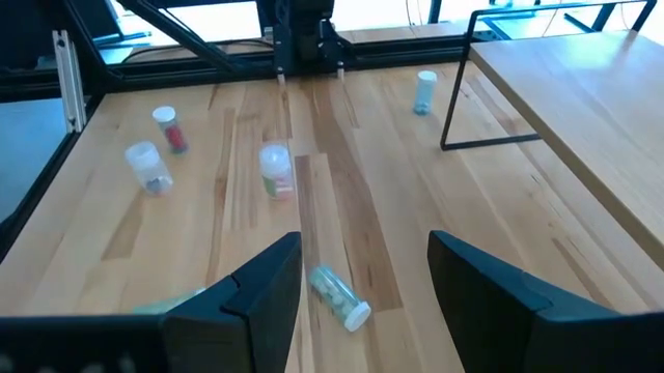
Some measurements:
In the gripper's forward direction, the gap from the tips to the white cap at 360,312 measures 137 millimeters.
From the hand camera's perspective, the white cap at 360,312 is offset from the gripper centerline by 146 millimeters down.
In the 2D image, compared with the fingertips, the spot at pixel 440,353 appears lower.
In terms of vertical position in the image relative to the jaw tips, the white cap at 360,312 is further down.
